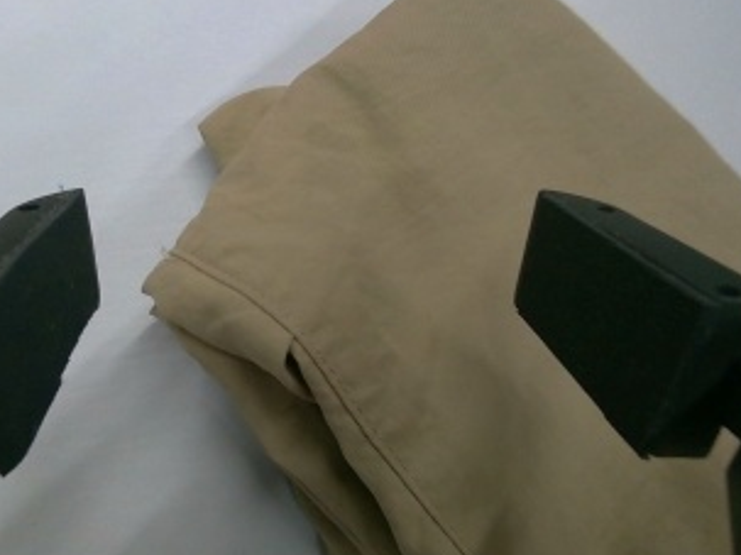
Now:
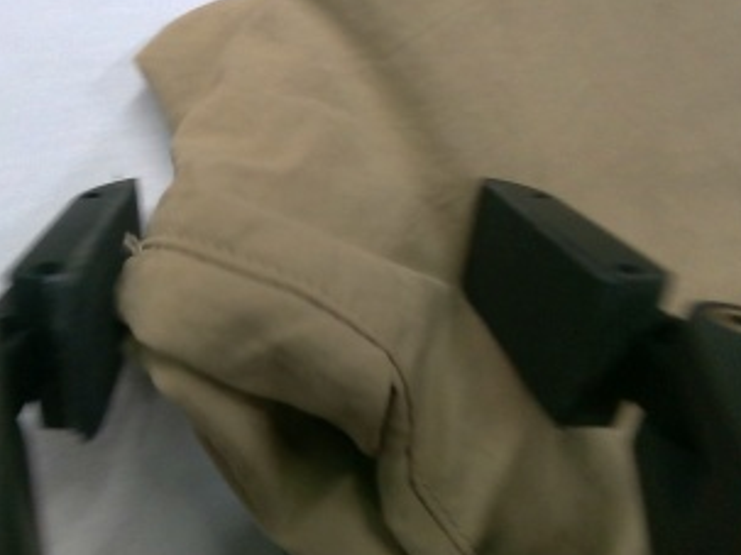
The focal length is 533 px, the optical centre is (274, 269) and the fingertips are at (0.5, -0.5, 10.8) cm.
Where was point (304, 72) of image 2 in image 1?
[317, 125]
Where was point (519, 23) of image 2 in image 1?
[468, 98]
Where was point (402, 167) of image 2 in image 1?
[391, 200]
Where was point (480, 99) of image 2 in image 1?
[443, 145]
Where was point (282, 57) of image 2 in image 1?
[303, 115]
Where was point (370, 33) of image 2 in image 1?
[363, 91]
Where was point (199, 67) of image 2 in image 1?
[243, 126]
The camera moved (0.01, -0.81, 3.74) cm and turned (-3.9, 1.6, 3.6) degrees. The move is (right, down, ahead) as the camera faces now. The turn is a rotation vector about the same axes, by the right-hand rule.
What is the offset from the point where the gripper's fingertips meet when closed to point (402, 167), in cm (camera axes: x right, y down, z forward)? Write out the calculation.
In image 1: (391, 200)
Lens distortion: small
Corrected for the turn = (391, 200) rotated by (3.9, -1.6, -3.6) degrees = (371, 156)
Shift in x = 371 - 402 = -31 px
Pixels from centre = 371 - 274 = 97 px
Depth = (focal length · move right - pixels from centre · move ahead) / shift = (533 · 0.01 - 97 · 3.74) / (-31) = (5.33 - 362.78) / (-31) = -357.45 / (-31) = 11.5 cm
Right of the camera = (x - centre x) · depth / focal length = (402 - 274) · 11.5 / 533 = 2.8 cm
Down from the camera = (y - centre y) · depth / focal length = (167 - 269) · 11.5 / 533 = -2.2 cm
From the fingertips = (right, down, depth) - fingertips = (2.8, -2.2, 11.5) - (0.5, -0.5, 10.8) = (2.3, -1.7, 0.7) cm
Between the fingers? maybe
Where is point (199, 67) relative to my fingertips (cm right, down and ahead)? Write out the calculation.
In image 1: (243, 126)
Lens distortion: small
Corrected for the turn = (243, 126) rotated by (3.9, -1.6, -3.6) degrees = (217, 89)
Shift in y = 89 - 67 = 22 px
Pixels from centre = 89 - 269 = -180 px
Depth = (focal length · move down - pixels from centre · move ahead) / shift = (533 · (-0.81) - (-180) · 3.74) / 22 = (-431.73 - (-673.2)) / 22 = 241.47 / 22 = 11.0 cm
Right of the camera = (x - centre x) · depth / focal length = (199 - 274) · 11.0 / 533 = -1.5 cm
Down from the camera = (y - centre y) · depth / focal length = (67 - 269) · 11.0 / 533 = -4.2 cm
From the fingertips = (right, down, depth) - fingertips = (-1.5, -4.2, 11.0) - (0.5, -0.5, 10.8) = (-2.0, -3.7, 0.2) cm
Between the fingers? no
